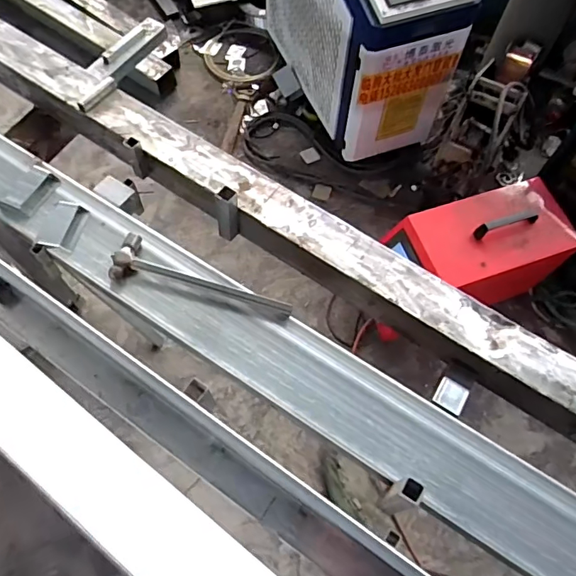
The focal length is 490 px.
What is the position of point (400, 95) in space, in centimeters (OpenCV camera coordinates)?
(37.0, -63.5, 158.5)

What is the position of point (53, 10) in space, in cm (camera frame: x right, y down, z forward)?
(-98.8, -117.0, 204.5)

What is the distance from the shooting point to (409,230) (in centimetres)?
141.6

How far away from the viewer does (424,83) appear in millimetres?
1564

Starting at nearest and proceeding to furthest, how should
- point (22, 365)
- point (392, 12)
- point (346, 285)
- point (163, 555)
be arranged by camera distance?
point (163, 555) < point (22, 365) < point (346, 285) < point (392, 12)

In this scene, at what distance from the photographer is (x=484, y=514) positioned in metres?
0.770

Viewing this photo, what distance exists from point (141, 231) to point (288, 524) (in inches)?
23.14

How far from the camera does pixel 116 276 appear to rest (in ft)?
3.003

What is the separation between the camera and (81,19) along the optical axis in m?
2.066

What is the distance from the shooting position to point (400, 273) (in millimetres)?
911

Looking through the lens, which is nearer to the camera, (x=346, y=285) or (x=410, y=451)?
(x=410, y=451)

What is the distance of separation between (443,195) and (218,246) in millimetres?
809

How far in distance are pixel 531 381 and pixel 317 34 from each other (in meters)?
1.345

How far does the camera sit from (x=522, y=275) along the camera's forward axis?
155.8 cm

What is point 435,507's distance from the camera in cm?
76.8

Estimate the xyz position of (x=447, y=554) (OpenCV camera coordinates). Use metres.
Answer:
(0.444, 0.738, 1.393)

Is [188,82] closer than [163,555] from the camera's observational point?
No

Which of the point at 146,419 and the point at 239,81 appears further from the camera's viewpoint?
the point at 239,81

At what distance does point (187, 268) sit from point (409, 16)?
993mm

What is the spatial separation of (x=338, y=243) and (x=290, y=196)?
0.145 meters

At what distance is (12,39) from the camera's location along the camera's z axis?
113.7 cm

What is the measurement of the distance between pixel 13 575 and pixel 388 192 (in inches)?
65.66

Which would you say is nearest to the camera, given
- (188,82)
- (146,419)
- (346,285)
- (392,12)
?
(146,419)
